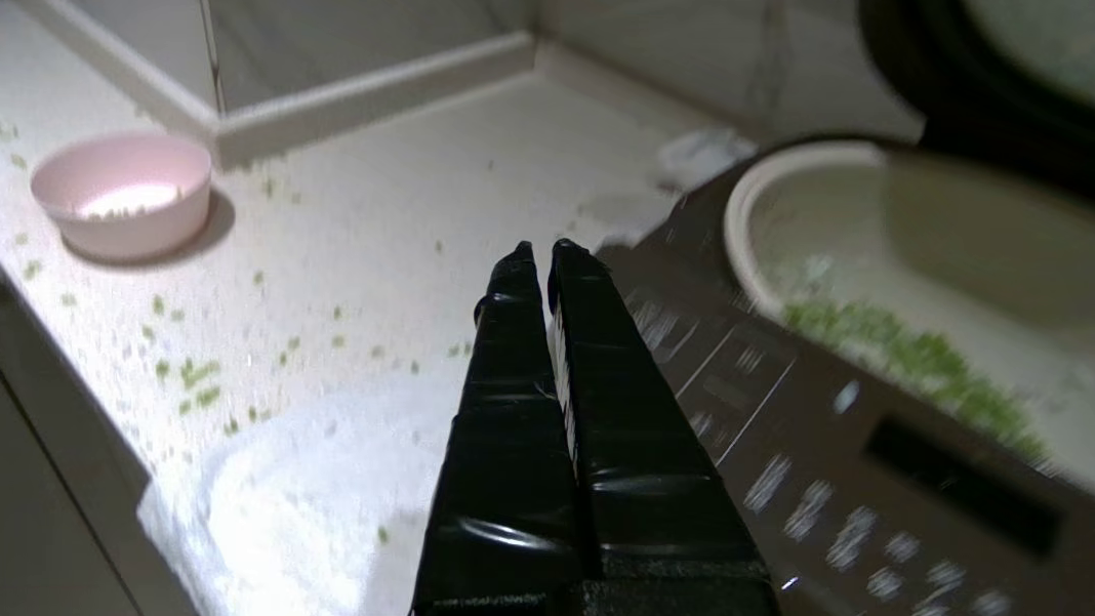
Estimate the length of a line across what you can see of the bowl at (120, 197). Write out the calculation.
Actual size ~ 11.4 cm
Opposite edges: (34, 197), (209, 197)
Size in the image = 209 - 34 = 175 px
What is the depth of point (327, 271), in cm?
43.1
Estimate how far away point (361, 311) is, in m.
0.408
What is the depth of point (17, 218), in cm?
46.2
